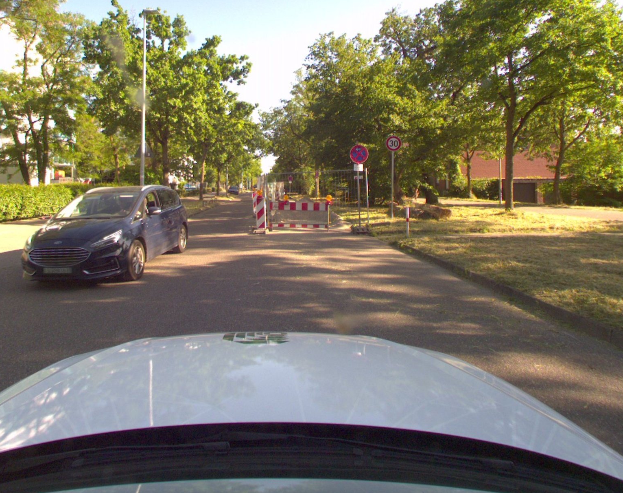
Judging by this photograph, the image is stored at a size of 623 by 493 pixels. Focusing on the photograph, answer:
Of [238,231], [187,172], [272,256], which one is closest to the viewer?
[272,256]

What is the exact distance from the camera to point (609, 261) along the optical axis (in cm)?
759

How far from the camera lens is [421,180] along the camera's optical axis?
89.3ft

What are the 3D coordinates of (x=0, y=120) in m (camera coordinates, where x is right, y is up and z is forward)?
(-17.85, 6.91, 19.39)

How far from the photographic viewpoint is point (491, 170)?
44.3 meters

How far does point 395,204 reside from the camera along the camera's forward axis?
18.8 meters

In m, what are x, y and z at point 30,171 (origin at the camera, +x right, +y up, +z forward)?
(-21.52, 5.39, 26.77)

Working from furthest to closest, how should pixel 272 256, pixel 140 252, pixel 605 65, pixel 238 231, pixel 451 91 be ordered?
pixel 451 91
pixel 605 65
pixel 238 231
pixel 272 256
pixel 140 252

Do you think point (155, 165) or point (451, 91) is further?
point (155, 165)

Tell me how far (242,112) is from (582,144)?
24.2 meters

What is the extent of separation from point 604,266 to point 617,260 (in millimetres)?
725

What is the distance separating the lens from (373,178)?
2696 centimetres

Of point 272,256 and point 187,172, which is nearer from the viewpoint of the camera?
point 272,256

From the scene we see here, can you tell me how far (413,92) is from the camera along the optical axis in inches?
841

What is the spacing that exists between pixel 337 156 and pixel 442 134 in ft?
28.8

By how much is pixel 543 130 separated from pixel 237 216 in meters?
20.0

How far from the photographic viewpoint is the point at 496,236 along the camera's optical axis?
11284 millimetres

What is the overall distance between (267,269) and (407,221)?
7960mm

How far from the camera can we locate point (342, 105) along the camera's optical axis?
67.4 feet

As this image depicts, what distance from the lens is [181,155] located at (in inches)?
1542

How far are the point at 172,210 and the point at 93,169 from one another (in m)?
69.6

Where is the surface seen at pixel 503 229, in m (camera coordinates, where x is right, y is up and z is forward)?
(5.84, 0.61, 13.48)

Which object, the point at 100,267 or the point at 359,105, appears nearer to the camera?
the point at 100,267
